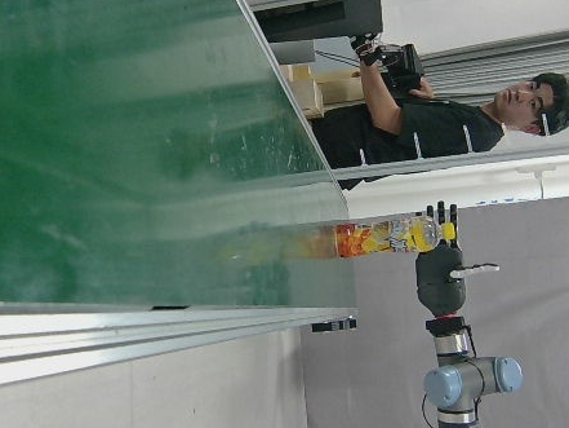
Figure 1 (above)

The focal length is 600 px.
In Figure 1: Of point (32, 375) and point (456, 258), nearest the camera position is point (32, 375).
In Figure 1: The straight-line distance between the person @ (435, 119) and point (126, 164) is 1.779 metres.
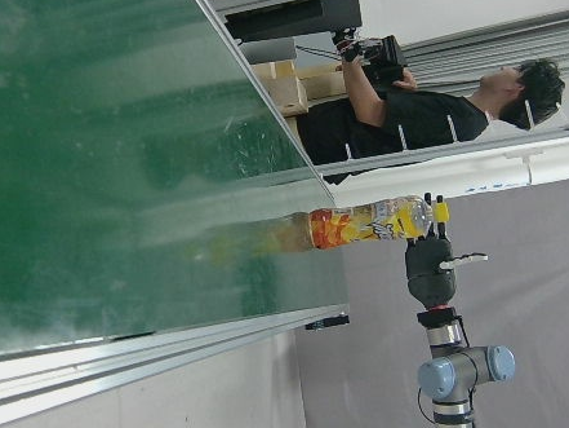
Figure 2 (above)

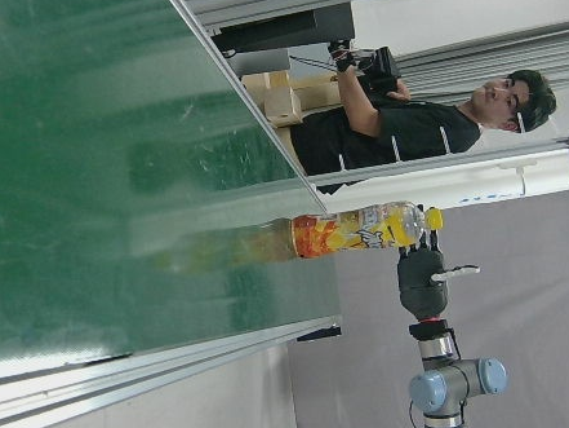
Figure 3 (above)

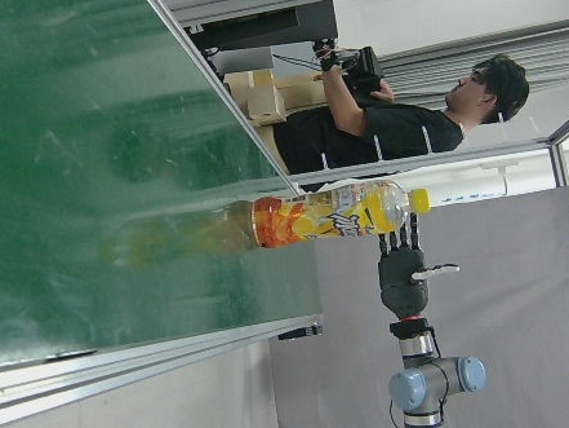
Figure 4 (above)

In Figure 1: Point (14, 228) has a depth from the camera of 0.160 metres.
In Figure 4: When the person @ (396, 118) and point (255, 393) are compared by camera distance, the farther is the person @ (396, 118).
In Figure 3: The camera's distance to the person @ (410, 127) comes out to 1.918 metres.
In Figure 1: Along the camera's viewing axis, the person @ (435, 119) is 1.902 metres out.
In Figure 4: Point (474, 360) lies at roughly 1.291 metres from the camera.
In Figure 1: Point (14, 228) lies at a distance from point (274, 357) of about 1.289 metres.
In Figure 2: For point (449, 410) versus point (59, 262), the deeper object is point (449, 410).
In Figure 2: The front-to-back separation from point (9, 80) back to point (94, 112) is 0.057 metres.
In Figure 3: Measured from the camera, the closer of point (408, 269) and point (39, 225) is point (39, 225).
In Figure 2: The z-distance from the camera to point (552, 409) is 1.624 metres.
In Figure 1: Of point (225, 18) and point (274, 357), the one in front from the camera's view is point (225, 18).
